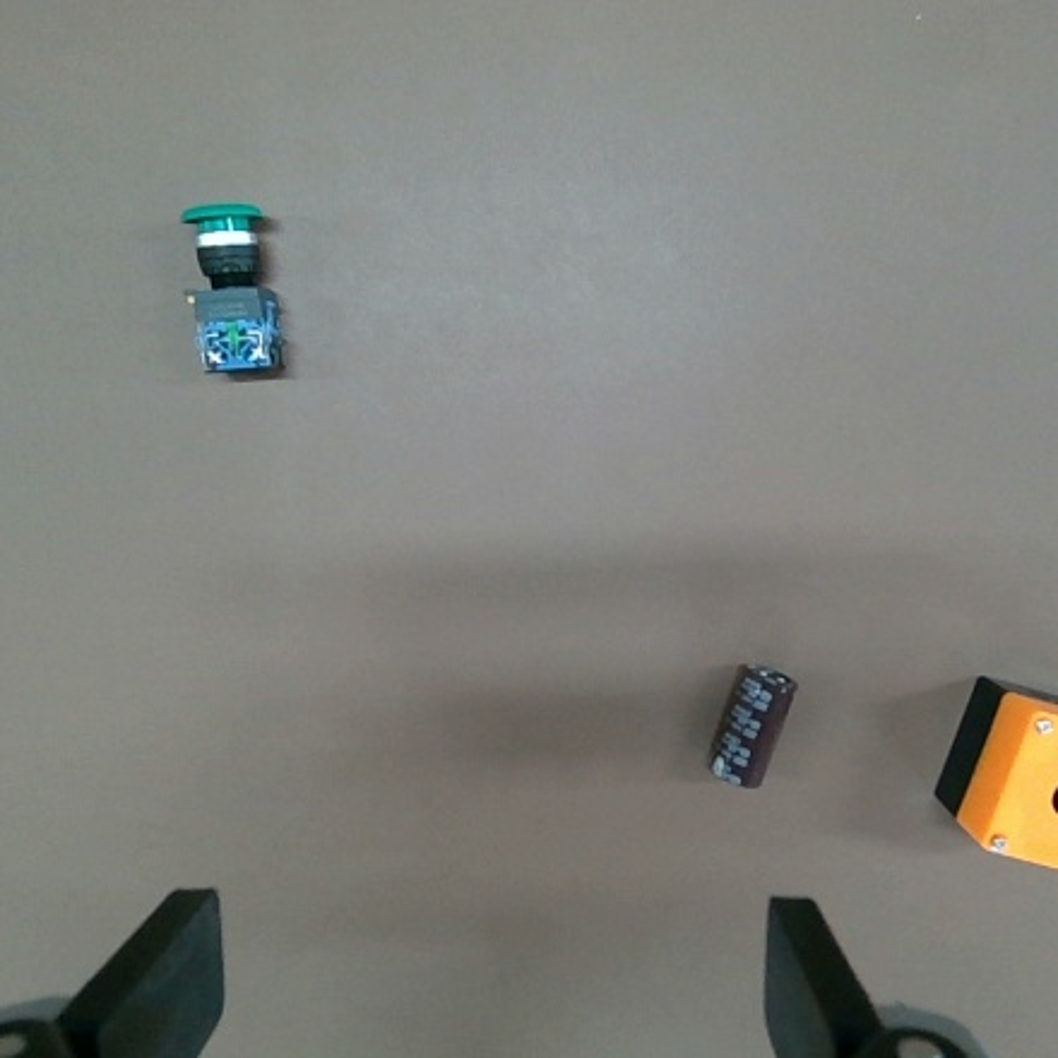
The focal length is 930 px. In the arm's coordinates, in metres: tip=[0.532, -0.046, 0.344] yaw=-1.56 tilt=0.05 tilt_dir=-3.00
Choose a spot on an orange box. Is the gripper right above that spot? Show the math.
Orange box: pixel (1047, 780)
Spot straight below the gripper: (533, 588)
Gap right in the picture ≈ 0.256 m
Gap up in the picture ≈ -0.091 m
Picture right, in the arm's axes = (cos(yaw), sin(yaw)) = (cos(-1.56), sin(-1.56)) = (0.011, -1.000)
Picture up, in the arm's axes = (-sin(yaw), cos(yaw)) = (1.000, 0.011)
Move = gap right · picture right + gap up · picture up = 0.256 · (0.011, -1.000) + (-0.091) · (1.000, 0.011) = (-0.088, -0.257) m
Target = tip + move = (0.532, -0.046) + (-0.088, -0.257) = (0.444, -0.303) m
Distance to move = √((-0.088)² + (-0.257)²) = 0.272 m
Lined up (within 0.02 m)? 0.272 ≥ 0.02, so no
